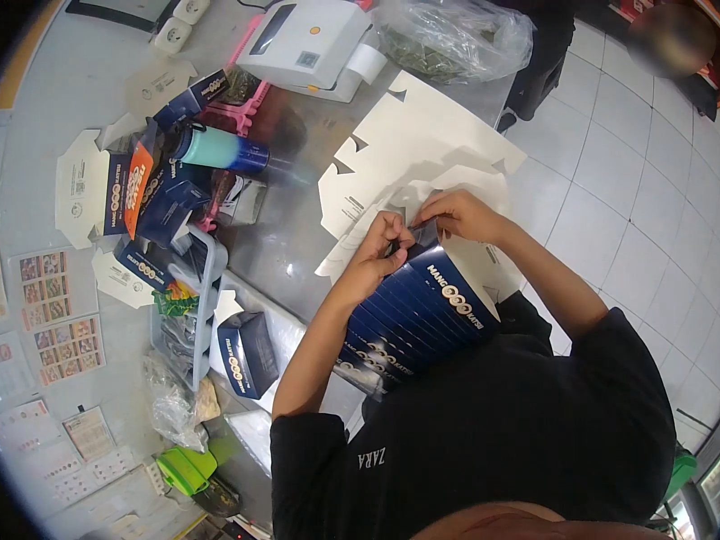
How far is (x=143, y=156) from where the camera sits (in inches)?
14.85

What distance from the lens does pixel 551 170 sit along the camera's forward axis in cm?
105.5

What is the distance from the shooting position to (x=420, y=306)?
0.356 m

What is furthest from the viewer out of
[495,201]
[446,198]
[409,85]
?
[495,201]

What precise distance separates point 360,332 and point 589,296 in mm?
324

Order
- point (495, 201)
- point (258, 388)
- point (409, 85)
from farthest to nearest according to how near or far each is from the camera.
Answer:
point (495, 201)
point (258, 388)
point (409, 85)

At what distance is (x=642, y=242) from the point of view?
34.59 inches

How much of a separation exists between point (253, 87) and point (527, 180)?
1219 mm

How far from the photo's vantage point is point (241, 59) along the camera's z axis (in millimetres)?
379

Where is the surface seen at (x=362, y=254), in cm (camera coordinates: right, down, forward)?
(0.3, -1.9, 32.8)

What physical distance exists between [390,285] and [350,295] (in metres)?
0.054

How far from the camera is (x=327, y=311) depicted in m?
0.343

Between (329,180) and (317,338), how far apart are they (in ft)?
1.049

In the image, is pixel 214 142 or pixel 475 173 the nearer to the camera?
pixel 475 173

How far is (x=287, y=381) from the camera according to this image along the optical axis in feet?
1.136

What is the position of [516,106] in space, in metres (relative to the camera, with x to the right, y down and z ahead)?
(0.731, -0.789, 0.997)

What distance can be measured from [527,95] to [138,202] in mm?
1452

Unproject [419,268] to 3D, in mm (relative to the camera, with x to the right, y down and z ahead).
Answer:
(73, -1, 331)

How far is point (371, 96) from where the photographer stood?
1.591 ft

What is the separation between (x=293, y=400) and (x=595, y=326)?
0.423 m

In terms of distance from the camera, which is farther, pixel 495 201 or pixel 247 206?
pixel 495 201

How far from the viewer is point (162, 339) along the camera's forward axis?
76.9 centimetres

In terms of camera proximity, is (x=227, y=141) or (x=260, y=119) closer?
(x=227, y=141)
